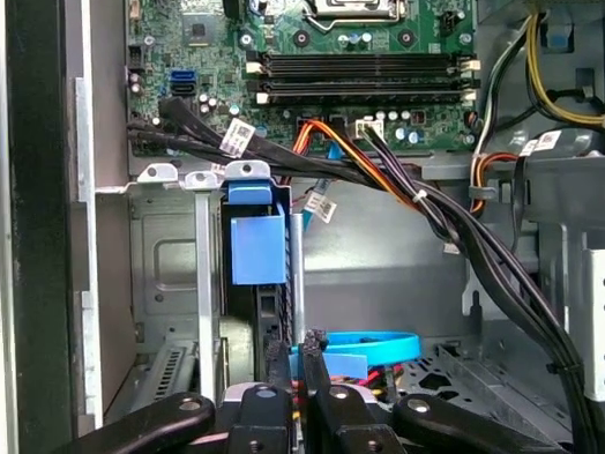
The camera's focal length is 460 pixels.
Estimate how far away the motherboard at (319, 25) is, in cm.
32.5
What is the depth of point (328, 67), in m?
0.31
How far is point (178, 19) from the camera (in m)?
0.31
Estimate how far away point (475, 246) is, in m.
0.24
